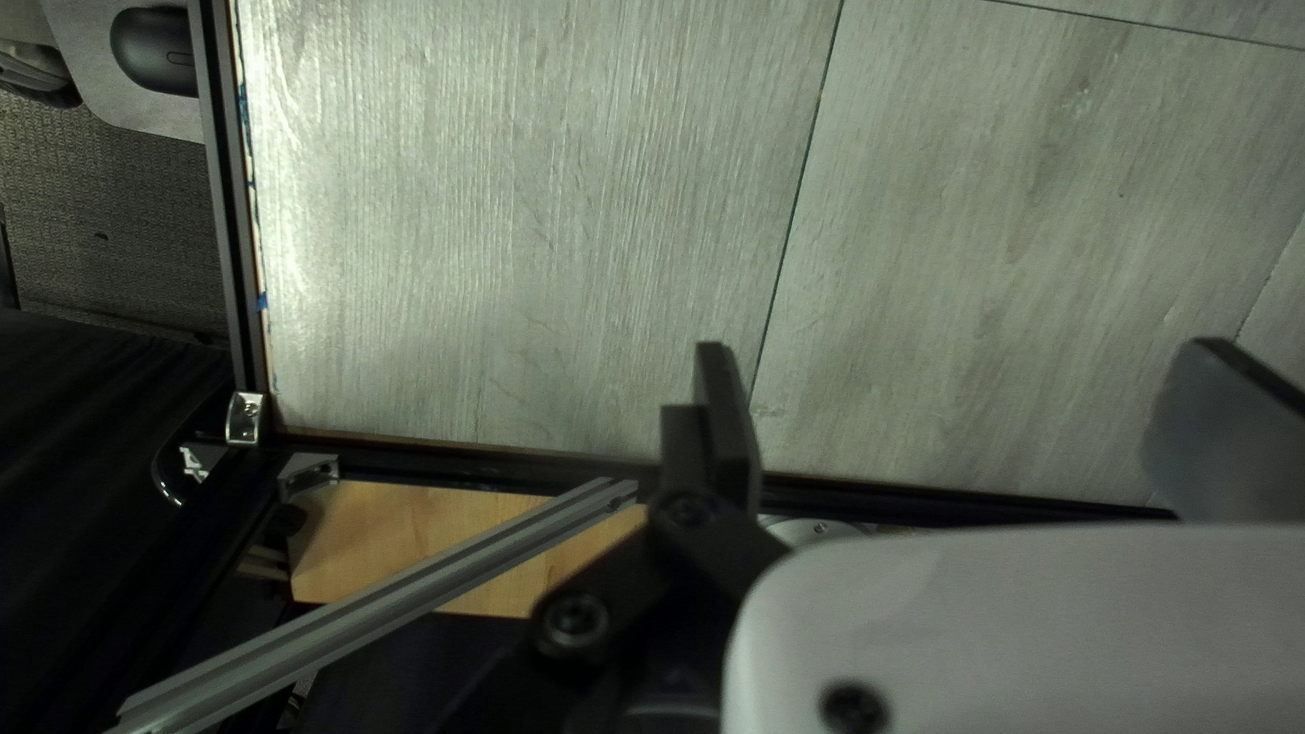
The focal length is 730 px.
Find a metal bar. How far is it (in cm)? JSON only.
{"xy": [197, 684], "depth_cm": 31.9}
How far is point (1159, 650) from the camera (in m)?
0.070
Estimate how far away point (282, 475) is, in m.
0.451
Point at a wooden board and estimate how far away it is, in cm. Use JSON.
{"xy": [1053, 197], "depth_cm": 42.7}
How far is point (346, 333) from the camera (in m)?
0.454
